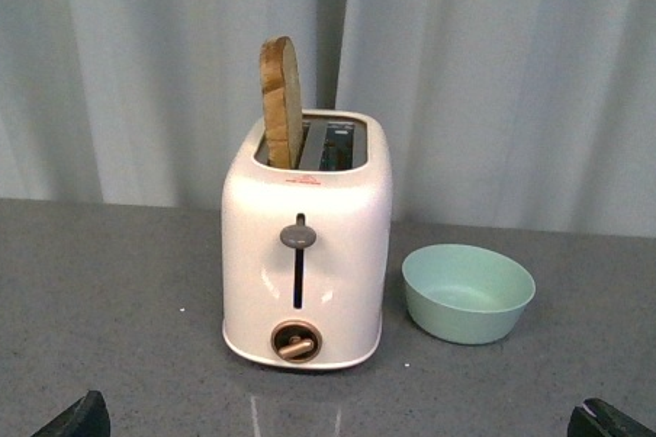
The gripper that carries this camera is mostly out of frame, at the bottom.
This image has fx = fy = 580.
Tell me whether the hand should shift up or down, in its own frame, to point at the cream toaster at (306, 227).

In the end effector's frame, the vertical direction toward the cream toaster at (306, 227) is down.

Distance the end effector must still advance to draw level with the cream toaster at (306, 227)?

The approach-axis offset between the TCP and the cream toaster at (306, 227) is 27.7 cm.

